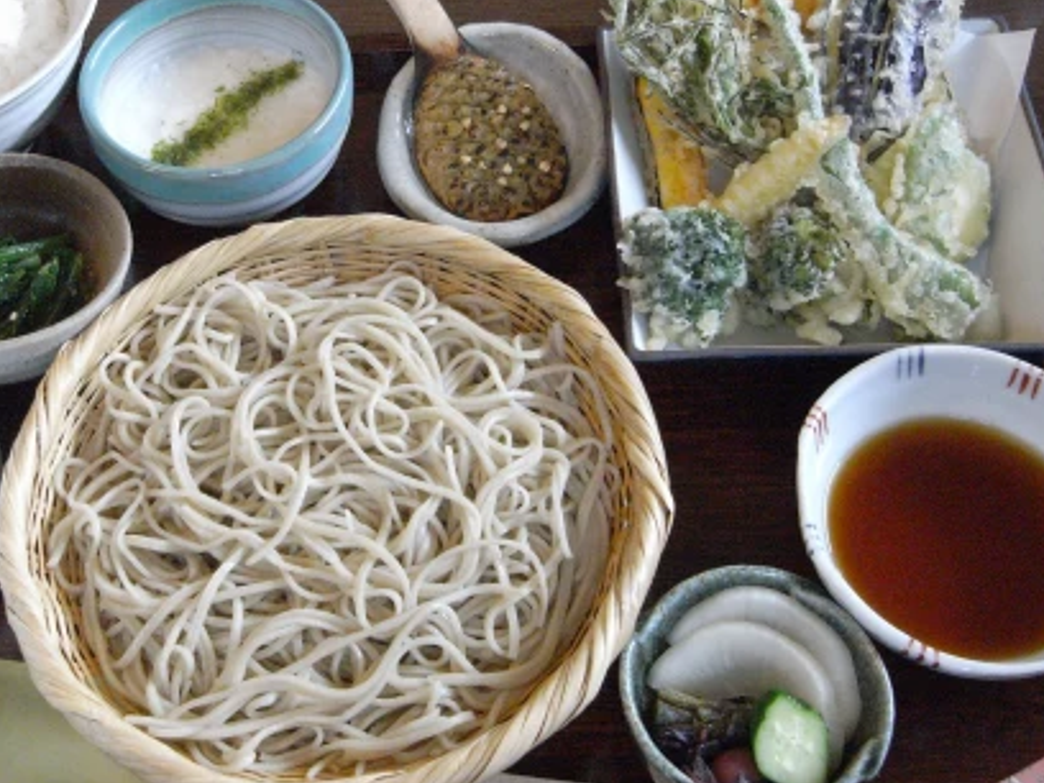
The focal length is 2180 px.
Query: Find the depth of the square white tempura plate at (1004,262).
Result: Its depth is about 746 mm.
